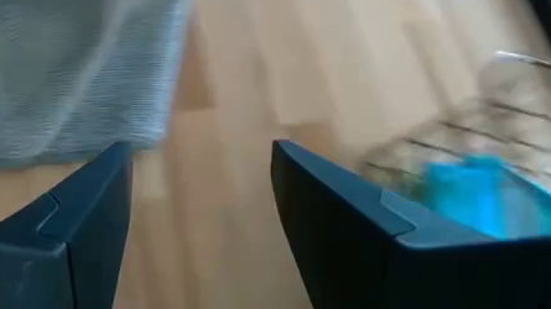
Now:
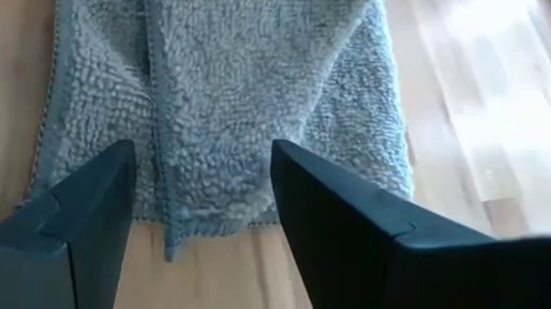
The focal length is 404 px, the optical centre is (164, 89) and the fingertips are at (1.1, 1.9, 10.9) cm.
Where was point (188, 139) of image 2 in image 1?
out of view
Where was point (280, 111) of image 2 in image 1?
[55, 103]
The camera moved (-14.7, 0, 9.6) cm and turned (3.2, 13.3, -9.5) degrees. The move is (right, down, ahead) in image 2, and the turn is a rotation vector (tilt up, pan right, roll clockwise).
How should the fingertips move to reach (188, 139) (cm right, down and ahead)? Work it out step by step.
In image 1: out of view, so can't triangulate
Depth ≈ 11.3 cm
Right of the camera = (x − centre x) × depth ÷ focal length = (188 − 164) × 11.3 ÷ 404 = 0.7 cm
Down from the camera = (y − centre y) × depth ÷ focal length = (139 − 89) × 11.3 ÷ 404 = 1.4 cm
From the fingertips = (right, down, depth) − fingertips = (0.7, 1.4, 11.3) − (1.1, 1.9, 10.9) = (-0.4, -0.5, 0.4) cm
Would the fingertips close on that exact spot? maybe
